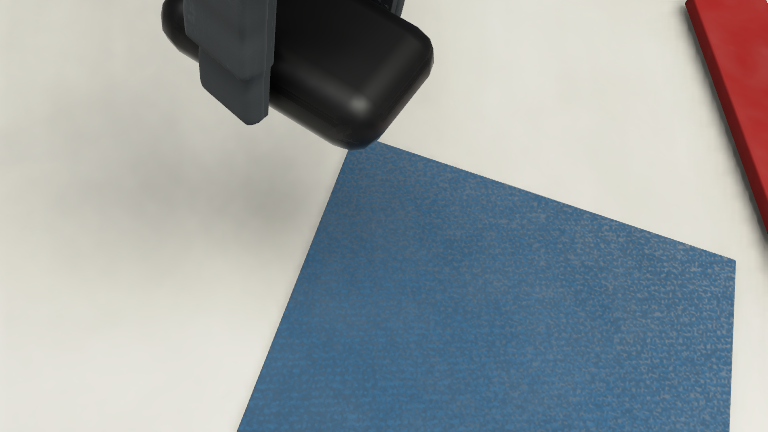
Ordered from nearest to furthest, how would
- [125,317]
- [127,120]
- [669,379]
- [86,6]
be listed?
[125,317]
[669,379]
[127,120]
[86,6]

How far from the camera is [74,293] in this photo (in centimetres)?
40.5

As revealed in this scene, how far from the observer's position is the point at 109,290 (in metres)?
0.409

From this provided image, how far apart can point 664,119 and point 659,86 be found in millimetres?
33

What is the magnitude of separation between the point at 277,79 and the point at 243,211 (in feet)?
0.648

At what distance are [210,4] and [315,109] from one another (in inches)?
2.25

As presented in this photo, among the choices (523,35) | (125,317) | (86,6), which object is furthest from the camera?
(523,35)

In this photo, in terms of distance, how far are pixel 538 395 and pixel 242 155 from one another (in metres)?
0.245

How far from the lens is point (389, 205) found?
18.11 inches

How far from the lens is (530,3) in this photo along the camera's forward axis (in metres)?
0.574

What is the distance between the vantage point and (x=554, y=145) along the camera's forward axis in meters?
0.508

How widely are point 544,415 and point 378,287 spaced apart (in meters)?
0.125

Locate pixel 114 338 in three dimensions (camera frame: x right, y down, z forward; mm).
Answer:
(-154, 70, 396)

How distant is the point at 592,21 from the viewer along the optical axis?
22.63 inches

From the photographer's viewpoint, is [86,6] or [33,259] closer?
[33,259]

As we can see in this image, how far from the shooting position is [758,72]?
54.9 centimetres

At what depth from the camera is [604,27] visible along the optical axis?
0.574m

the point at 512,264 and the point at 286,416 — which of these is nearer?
the point at 286,416

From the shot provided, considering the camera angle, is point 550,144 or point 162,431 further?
point 550,144

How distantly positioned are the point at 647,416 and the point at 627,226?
130 millimetres

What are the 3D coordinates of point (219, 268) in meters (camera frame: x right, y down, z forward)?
(-0.101, 0.032, 0.425)

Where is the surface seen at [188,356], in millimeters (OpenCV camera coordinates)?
(-112, 81, 397)

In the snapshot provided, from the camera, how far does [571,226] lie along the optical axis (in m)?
0.473
